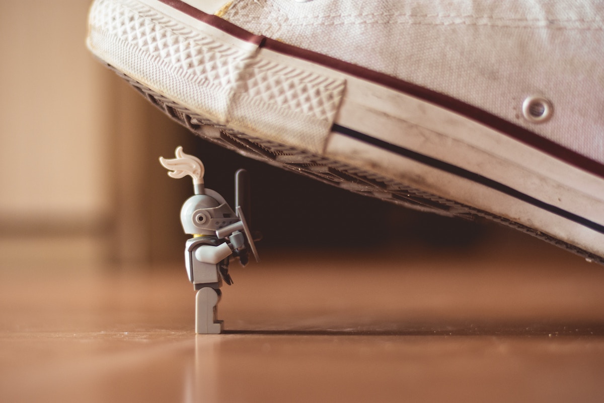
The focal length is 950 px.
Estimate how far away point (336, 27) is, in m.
0.249
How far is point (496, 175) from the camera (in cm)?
24.5
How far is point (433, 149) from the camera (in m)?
0.243
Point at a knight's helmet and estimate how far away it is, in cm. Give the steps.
Location: (203, 200)
Edge pixels: (176, 148), (215, 234)
Size in the image = √((215 − 176)² + (234 − 148)²) = 94 px
True size ≈ 2.6 cm
Distance from the camera = focal length × true size ÷ size in the image = 950 × 2.6 ÷ 94 = 26.3 cm
